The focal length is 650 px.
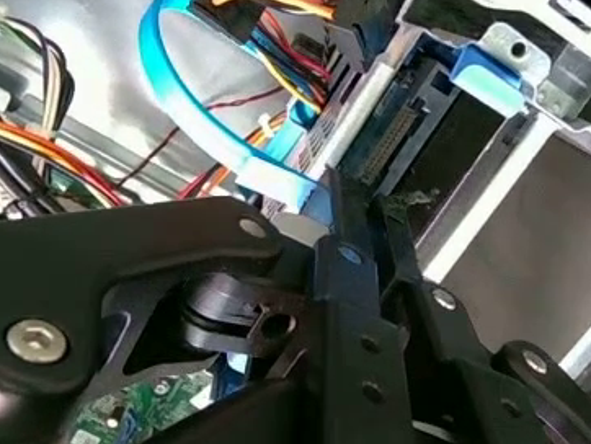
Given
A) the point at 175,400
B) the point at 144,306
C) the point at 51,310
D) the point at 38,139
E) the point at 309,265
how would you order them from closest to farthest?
the point at 51,310, the point at 144,306, the point at 309,265, the point at 38,139, the point at 175,400

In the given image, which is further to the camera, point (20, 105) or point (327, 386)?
point (20, 105)

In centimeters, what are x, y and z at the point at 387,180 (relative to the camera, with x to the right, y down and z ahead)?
(2.3, -1.0, 16.1)

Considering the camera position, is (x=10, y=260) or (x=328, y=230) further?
(x=328, y=230)

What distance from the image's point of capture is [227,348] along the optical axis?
112 mm

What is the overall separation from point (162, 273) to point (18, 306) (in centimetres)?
2.4

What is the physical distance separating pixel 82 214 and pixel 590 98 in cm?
11.7

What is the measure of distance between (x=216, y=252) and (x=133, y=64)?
0.22 metres

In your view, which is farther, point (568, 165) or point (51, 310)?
point (568, 165)

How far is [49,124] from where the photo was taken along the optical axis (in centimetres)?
24.0

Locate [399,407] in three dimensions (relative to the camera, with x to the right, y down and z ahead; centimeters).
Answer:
(1.3, 2.4, 8.2)

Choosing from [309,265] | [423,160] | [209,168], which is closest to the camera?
[309,265]

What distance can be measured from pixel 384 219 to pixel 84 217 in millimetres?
69

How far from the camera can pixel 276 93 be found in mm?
302

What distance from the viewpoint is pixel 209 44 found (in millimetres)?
296

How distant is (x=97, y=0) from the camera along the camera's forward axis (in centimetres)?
28.8

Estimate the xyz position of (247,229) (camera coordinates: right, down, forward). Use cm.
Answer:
(-0.8, 0.1, 11.1)

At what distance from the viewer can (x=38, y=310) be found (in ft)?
0.24

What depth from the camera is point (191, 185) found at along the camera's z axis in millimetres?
312

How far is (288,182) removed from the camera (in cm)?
15.4

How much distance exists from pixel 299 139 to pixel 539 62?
0.294 feet

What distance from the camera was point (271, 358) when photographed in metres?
0.11

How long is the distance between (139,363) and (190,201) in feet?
0.09
